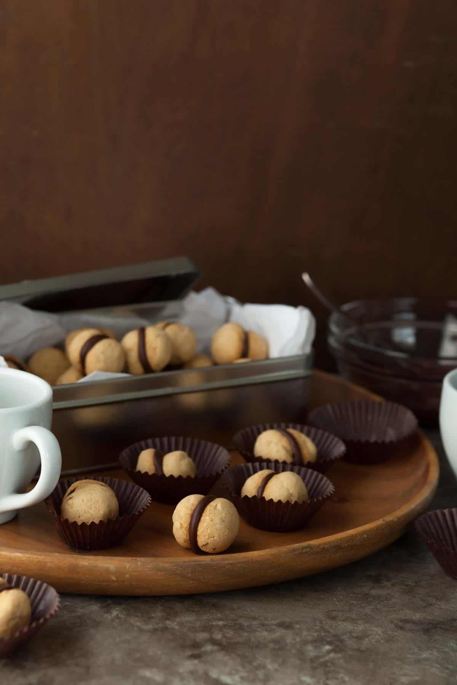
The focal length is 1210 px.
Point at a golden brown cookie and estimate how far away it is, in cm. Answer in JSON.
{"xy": [205, 523], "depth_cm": 53.4}
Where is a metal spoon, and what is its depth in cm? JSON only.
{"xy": [326, 300], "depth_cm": 74.6}
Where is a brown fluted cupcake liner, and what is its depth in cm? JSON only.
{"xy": [315, 434], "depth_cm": 63.9}
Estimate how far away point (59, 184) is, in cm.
73.3
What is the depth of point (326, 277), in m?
0.811
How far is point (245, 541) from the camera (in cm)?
55.8
